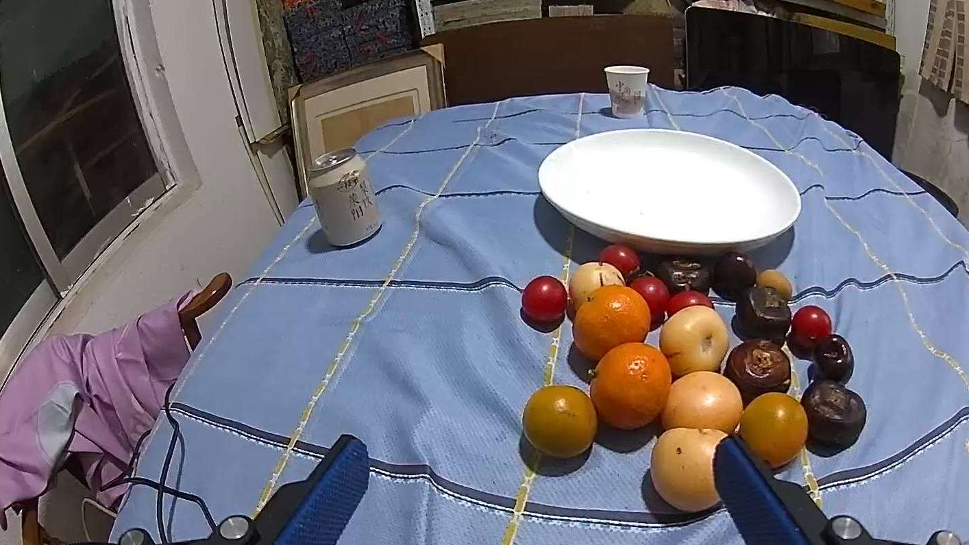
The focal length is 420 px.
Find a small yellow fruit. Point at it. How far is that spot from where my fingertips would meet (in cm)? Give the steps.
Where the fingertips would meet: at (539, 432), depth ≈ 13.1 cm
Small yellow fruit: at (559, 416), depth ≈ 19.6 cm
Forward = object depth − fingertip depth = 19.6 − 13.1 = 6.5 cm
Right of the fingertips ≈ 0.9 cm
Down from the fingertips ≈ 1.0 cm
Total distance = √(forward² + right² + down²) = √(6.5² + 0.9² + 1.0²) = 6.6 cm
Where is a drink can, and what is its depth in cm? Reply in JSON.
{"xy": [338, 181], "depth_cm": 35.4}
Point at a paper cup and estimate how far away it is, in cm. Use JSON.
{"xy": [628, 82], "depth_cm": 58.2}
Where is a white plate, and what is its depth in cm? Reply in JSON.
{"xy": [650, 190], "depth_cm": 40.6}
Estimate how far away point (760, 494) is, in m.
0.081
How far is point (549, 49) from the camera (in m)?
1.260
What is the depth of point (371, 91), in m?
1.292
